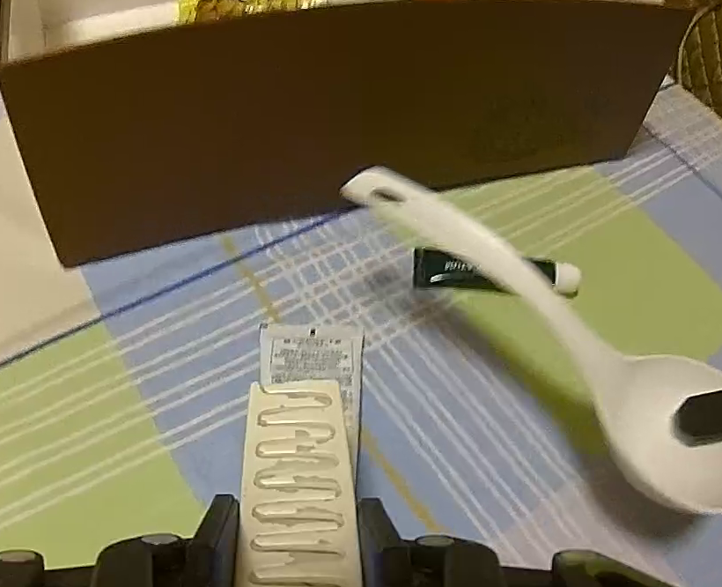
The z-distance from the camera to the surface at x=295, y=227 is 30.3 cm.
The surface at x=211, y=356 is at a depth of 25.6 cm.
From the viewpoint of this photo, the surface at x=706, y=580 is 21.5 cm away.
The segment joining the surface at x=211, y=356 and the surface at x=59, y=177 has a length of 9.3 cm.
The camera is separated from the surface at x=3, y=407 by 22.9 cm.
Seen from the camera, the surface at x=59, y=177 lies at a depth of 23.1 cm.
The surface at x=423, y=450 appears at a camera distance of 24.1 cm.
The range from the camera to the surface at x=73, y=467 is 21.9 cm.
